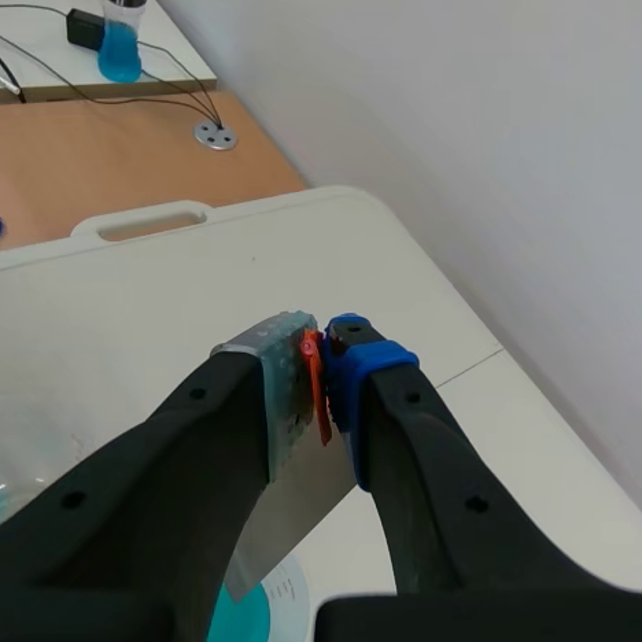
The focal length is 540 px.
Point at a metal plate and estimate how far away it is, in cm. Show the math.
Location: (220, 139)
Edges: (195, 128), (235, 144)
Size in pixels = sqrt((235 - 195)**2 + (144 - 128)**2) = 43 px
Physical size ~ 7.0 cm
Distance = focal length * physical size / size in pixels = 540 * 7.0 / 43 = 87.9 cm
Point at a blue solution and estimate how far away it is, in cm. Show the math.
Location: (120, 62)
Edges: (120, 22), (120, 81)
Size in pixels = 81 - 22 = 59 px
Physical size ~ 8.9 cm
Distance = focal length * physical size / size in pixels = 540 * 8.9 / 59 = 81.5 cm
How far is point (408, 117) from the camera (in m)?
0.745
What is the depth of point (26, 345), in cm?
39.2
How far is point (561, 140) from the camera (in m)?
0.604
